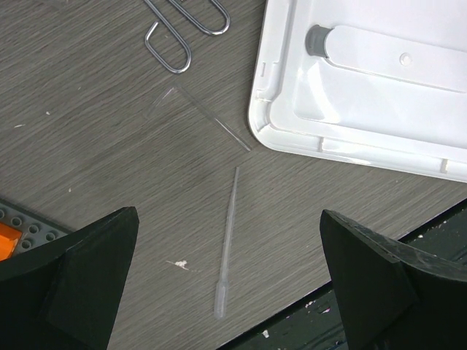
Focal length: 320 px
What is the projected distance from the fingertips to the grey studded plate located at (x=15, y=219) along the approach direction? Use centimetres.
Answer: 7.1 centimetres from the fingertips.
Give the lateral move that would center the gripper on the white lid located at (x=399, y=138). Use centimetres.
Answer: For the white lid located at (x=399, y=138): 17.1 centimetres to the right.
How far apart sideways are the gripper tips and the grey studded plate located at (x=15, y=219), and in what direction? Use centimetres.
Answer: 19.5 centimetres to the left, roughly.
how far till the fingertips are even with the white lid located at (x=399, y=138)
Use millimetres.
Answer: Roughly 149 millimetres.
